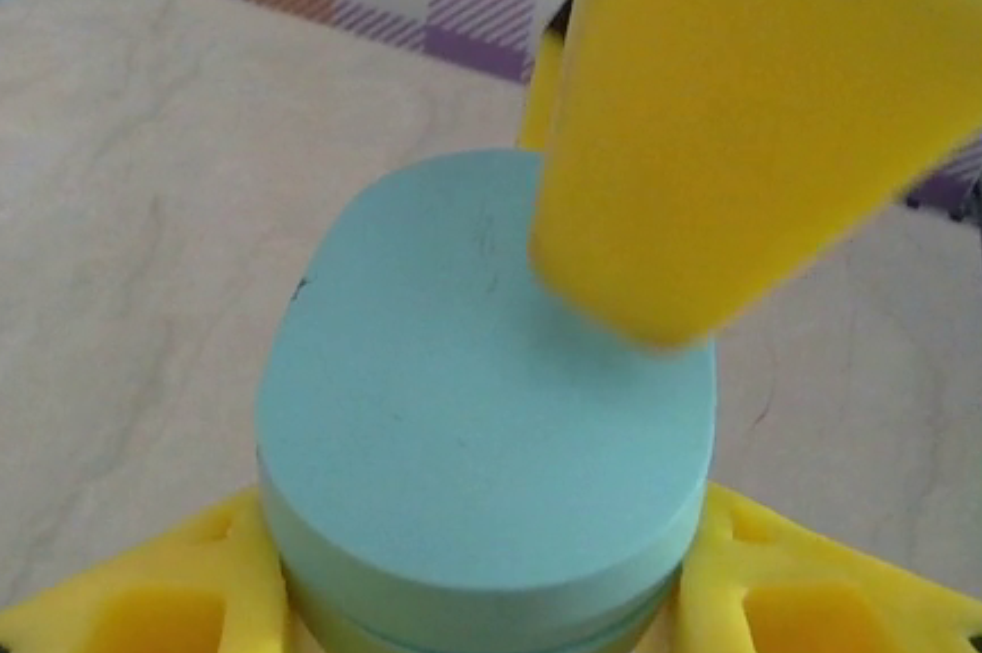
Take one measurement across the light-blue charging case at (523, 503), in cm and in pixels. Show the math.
Real span ≈ 4.2 cm
Opposite edges: (310, 268), (639, 631)
Span in the image = √((639 − 310)² + (631 − 268)²) = 490 px
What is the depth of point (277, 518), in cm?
6.8
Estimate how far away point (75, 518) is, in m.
0.34
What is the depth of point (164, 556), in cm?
7.1
